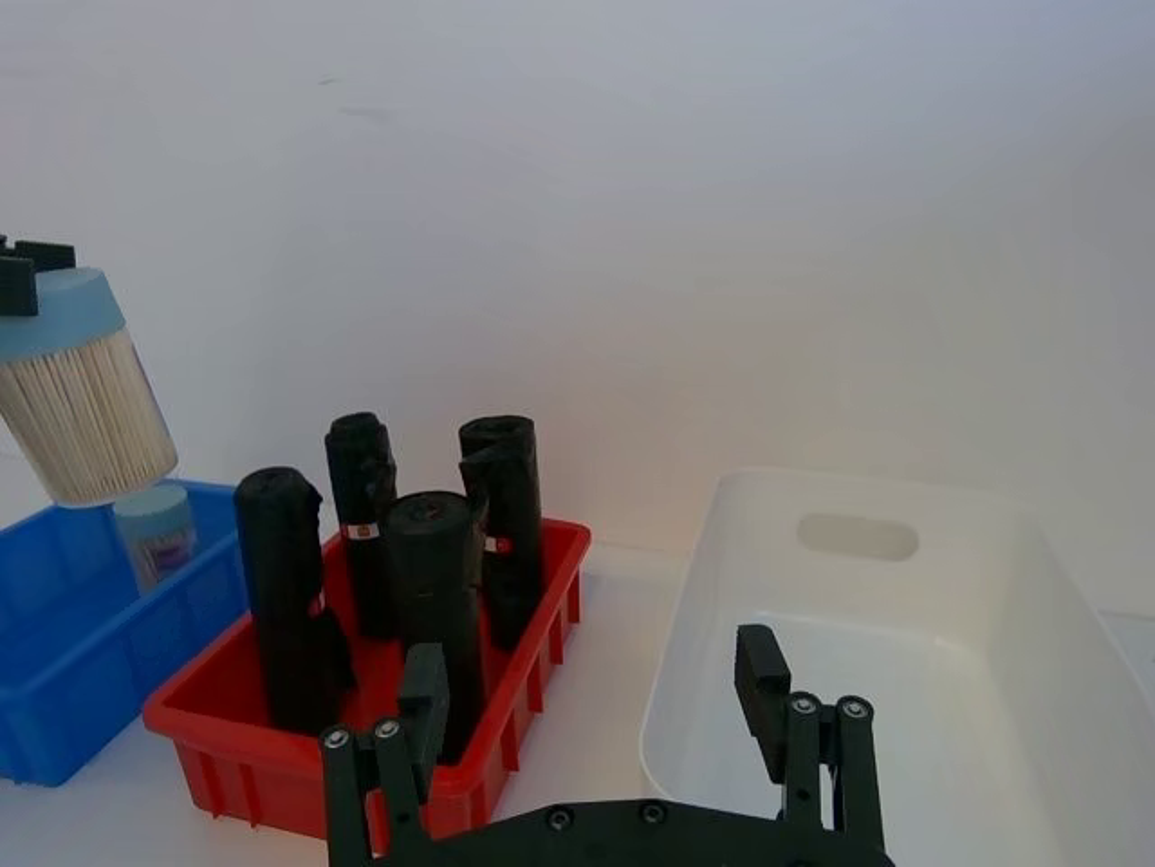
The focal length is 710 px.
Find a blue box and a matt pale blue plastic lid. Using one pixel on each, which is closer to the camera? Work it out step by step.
Blue box: pixel (91, 645), depth ≈ 39.3 cm
Matt pale blue plastic lid: pixel (78, 315), depth ≈ 24.4 cm
Comparison: 24.4 < 39.3
Closer to the camera: matt pale blue plastic lid
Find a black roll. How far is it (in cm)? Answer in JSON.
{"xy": [307, 667], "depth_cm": 39.7}
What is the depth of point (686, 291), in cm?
52.7
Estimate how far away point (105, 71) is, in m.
0.59
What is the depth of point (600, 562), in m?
0.60
